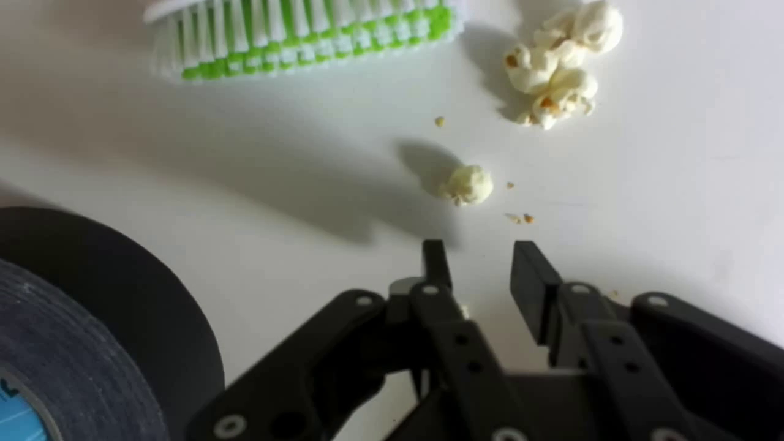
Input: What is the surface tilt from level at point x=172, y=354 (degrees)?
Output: 88°
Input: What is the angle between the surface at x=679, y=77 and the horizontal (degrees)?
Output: 0°
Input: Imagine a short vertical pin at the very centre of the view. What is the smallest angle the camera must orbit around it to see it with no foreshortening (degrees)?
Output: 77°
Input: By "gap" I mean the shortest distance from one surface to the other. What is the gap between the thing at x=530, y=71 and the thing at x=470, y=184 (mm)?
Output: 31 mm
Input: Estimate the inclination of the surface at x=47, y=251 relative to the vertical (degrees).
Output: 3°
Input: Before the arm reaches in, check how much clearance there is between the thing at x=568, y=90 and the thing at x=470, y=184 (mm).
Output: 22 mm
